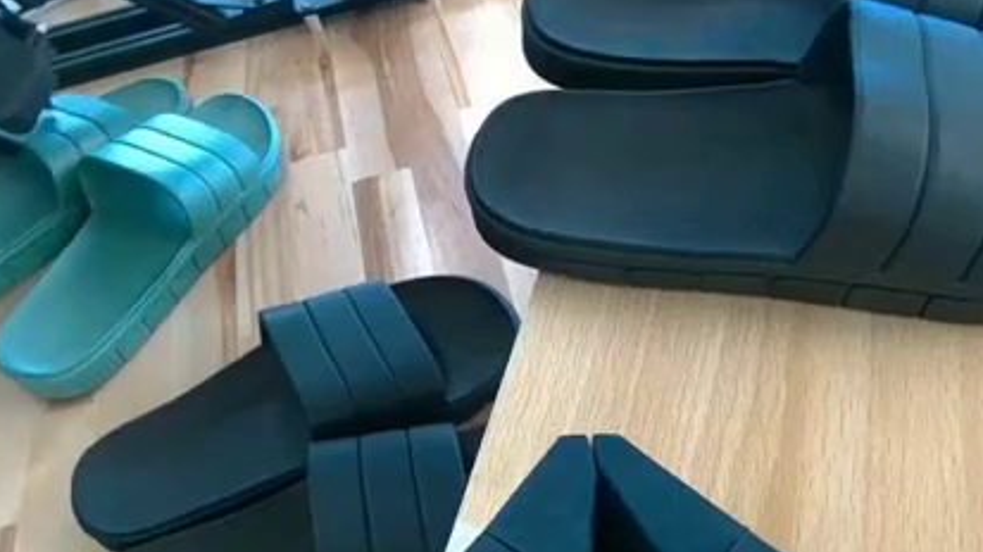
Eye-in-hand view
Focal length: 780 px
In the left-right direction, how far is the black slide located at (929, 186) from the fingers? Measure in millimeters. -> 109mm to the right
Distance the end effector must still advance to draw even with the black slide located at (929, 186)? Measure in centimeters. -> roughly 13.4cm
